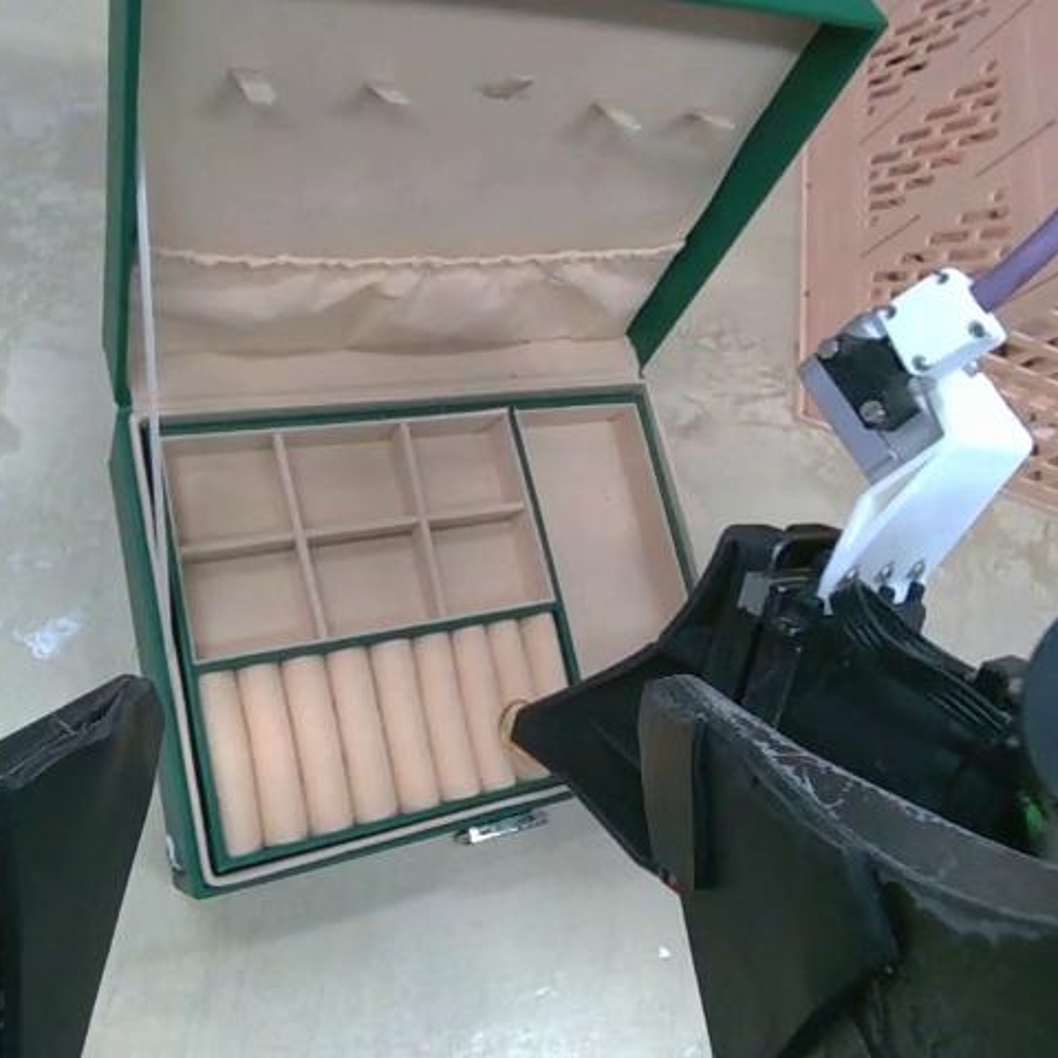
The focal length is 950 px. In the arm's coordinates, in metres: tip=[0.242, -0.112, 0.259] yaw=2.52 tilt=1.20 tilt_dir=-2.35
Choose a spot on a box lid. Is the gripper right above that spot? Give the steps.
Box lid: at (444, 181)
Where the gripper would land: (226, 790)
Error right in the picture ≈ 0.042 m
Error up in the picture ≈ 0.191 m
Picture right, in the arm's axes = (cos(yaw), sin(yaw)) = (cos(2.52), sin(2.52)) = (-0.813, 0.582)
Picture up, in the arm's axes = (-sin(yaw), cos(yaw)) = (-0.582, -0.813)
Move = error right * picture right + error up * picture up = 0.042 * (-0.813, 0.582) + 0.191 * (-0.582, -0.813) = (-0.145, -0.131) m
Target = tip + move = (0.242, -0.112) + (-0.145, -0.131) = (0.097, -0.243) m
Length of the move = sqrt((-0.145)^2 + (-0.131)^2) = 0.195 m
Lined up (within 0.02 m)? 0.195 >= 0.02, so no
